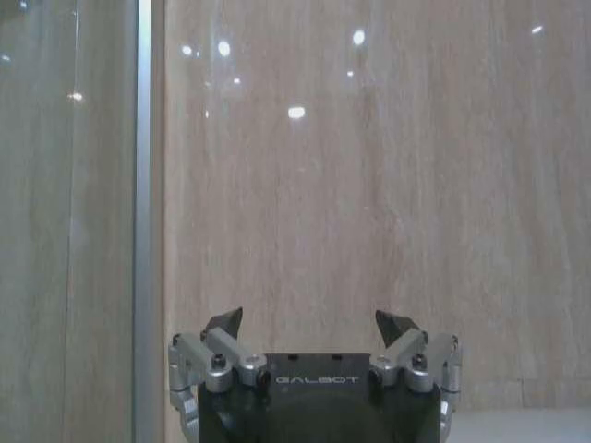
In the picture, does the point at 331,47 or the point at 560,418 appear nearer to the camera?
the point at 560,418

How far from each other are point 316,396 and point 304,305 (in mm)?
367

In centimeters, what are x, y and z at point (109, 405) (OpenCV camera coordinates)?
(-27.9, 19.8, 44.9)

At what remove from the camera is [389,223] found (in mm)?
492

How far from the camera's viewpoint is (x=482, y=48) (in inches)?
20.38

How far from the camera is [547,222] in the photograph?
1.590 ft

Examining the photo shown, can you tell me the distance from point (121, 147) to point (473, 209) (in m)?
0.585

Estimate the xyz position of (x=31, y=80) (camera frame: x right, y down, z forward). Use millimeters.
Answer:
(-469, -199, 533)

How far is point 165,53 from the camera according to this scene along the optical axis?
0.528 metres

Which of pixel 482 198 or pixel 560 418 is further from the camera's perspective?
pixel 482 198

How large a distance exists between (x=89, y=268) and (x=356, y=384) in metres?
0.525

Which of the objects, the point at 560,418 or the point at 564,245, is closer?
the point at 560,418

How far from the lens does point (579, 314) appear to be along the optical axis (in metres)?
0.466

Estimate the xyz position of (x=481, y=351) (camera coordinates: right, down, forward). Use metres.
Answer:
(0.294, 0.145, 0.471)

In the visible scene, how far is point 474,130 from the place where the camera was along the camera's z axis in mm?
505

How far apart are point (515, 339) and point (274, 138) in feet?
1.505

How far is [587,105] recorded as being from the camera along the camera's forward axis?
1.640 feet

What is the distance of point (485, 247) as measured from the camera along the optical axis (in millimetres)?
486

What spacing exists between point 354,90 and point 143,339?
17.80 inches

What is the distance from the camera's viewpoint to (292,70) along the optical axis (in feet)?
1.707

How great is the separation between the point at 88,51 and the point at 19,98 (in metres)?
0.134
